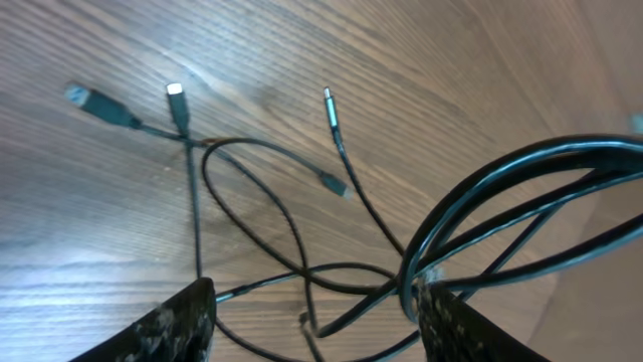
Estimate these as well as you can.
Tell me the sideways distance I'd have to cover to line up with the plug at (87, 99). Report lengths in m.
Left: 0.162 m

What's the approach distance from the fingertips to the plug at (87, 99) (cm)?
About 15.5 cm

